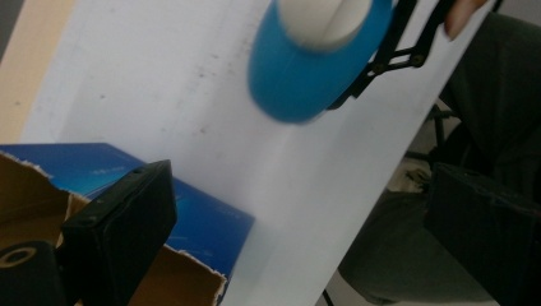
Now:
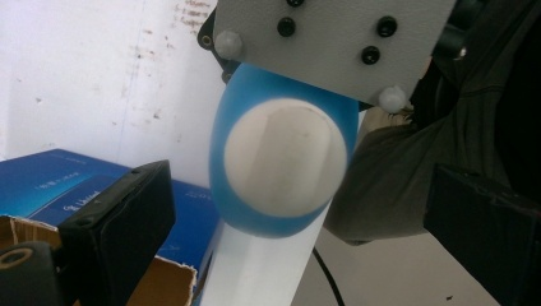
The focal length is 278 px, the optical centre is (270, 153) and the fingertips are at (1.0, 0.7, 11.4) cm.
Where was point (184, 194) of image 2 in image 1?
[213, 208]
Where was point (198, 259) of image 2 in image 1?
[228, 268]
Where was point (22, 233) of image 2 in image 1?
[73, 210]
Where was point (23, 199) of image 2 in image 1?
[80, 180]
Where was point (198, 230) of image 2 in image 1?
[228, 241]
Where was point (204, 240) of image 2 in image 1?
[234, 251]
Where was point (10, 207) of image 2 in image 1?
[70, 184]
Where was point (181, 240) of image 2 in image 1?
[214, 248]
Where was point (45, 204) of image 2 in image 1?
[97, 188]
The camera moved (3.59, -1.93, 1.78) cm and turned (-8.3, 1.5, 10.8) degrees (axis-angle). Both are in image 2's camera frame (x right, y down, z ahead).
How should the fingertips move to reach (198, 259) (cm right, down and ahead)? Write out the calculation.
Same point in image 1: (228, 268)
Lens distortion: small
With the camera's turn undone = (228, 268) rotated by (8.3, -1.5, -10.8) degrees = (240, 230)
Parallax in x = 240 - 198 = 42 px
Pixels from centre = 240 - 270 = -30 px
Depth = (focal length * move right - pixels from centre * move ahead) / parallax = (278 * 3.59 - (-30) * 1.78) / 42 = (998.02 - (-53.4)) / 42 = 1051.42 / 42 = 25.0 cm
Right of the camera = (x - centre x) * depth / focal length = (198 - 270) * 25.0 / 278 = -6.5 cm
Down from the camera = (y - centre y) * depth / focal length = (259 - 153) * 25.0 / 278 = 9.5 cm
Offset = (right, down, depth) - fingertips = (-6.5, 9.5, 25.0) - (1.0, 0.7, 11.4) = (-7.5, 8.8, 13.6) cm
Between the fingers? no
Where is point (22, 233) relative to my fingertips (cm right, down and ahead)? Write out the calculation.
Same point in image 1: (73, 210)
Lens distortion: small
With the camera's turn undone = (73, 210) rotated by (8.3, -1.5, -10.8) degrees = (78, 206)
Parallax in x = 78 - 22 = 56 px
Pixels from centre = 78 - 270 = -192 px
Depth = (focal length * move right - pixels from centre * move ahead) / parallax = (278 * 3.59 - (-192) * 1.78) / 56 = (998.02 - (-341.76)) / 56 = 1339.78 / 56 = 23.9 cm
Right of the camera ~ -21.6 cm
Down from the camera ~ 7.0 cm
Offset = (right, down, depth) - fingertips = (-21.6, 7.0, 23.9) - (1.0, 0.7, 11.4) = (-22.6, 6.3, 12.5) cm
Between the fingers? no
